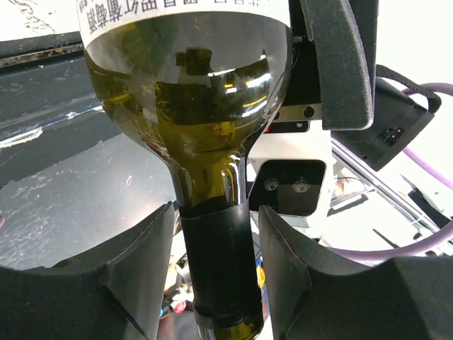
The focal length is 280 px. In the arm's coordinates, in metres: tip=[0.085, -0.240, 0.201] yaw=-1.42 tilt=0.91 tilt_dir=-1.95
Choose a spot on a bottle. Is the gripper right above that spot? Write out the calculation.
Bottle: at (189, 74)
Where the gripper would land: (8, 18)
Gap right in the picture ≈ 0.016 m
Gap up in the picture ≈ 0.079 m (measured parallel to the ground, though from here the point appears below the landing spot)
Picture right, in the arm's axes = (cos(yaw), sin(yaw)) = (cos(-1.42), sin(-1.42)) = (0.150, -0.989)
Picture up, in the arm's axes = (-sin(yaw), cos(yaw)) = (0.989, 0.150)
Move = gap right × picture right + gap up × picture up = 0.016 × (0.150, -0.989) + 0.079 × (0.989, 0.150) = (0.081, -0.004) m
New position = tip + move = (0.085, -0.240) + (0.081, -0.004) = (0.166, -0.244) m
Length of the move = √(0.081² + (-0.004)²) = 0.081 m
Lined up (within 0.02 m)? 0.081 ≥ 0.02, so no
